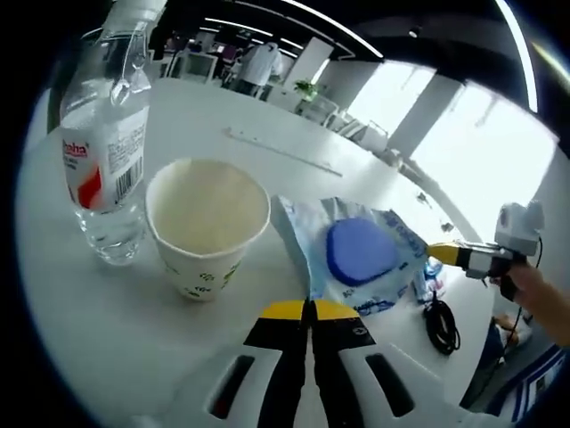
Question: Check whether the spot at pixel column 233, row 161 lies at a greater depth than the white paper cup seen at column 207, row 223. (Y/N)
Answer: Y

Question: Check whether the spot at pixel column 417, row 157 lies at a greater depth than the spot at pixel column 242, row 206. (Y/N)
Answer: Y

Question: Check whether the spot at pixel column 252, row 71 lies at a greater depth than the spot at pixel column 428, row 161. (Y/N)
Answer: N

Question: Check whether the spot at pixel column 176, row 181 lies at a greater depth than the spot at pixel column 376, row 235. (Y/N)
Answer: N

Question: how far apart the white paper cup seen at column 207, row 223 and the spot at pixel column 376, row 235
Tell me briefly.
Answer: 20.5 centimetres

